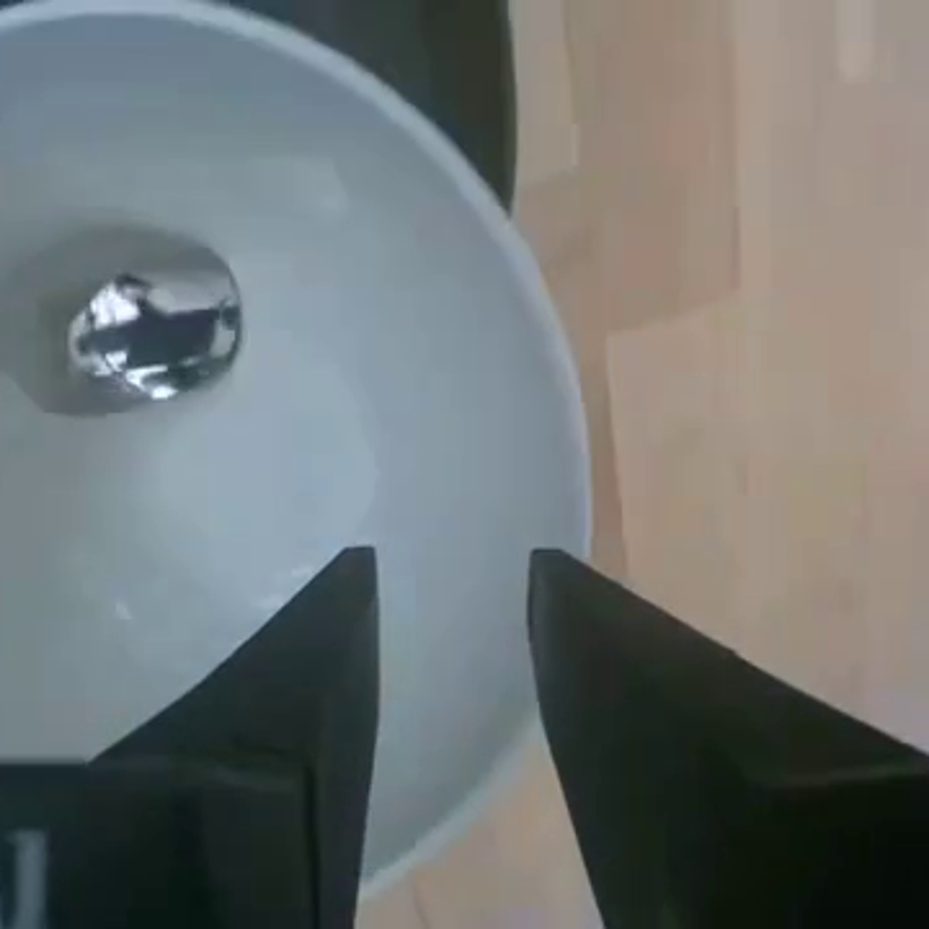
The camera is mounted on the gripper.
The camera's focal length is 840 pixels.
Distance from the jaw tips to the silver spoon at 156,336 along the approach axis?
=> ~10.4cm
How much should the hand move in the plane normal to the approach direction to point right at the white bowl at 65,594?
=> left 8.5cm; down 4.5cm
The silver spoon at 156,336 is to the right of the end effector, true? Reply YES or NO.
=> NO
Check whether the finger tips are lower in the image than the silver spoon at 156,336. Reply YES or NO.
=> YES
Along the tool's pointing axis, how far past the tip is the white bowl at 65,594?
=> ~8.3cm
